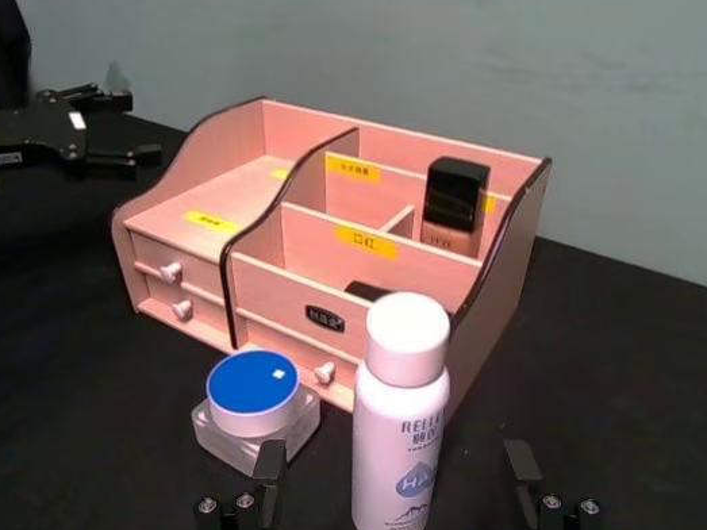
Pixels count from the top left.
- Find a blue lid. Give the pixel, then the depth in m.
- (253, 403), 0.298 metres
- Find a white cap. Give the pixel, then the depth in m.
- (407, 340), 0.215 metres
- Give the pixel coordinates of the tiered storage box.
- (295, 237)
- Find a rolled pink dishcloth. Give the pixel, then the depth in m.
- I can't answer that: there isn't a rolled pink dishcloth in the photo.
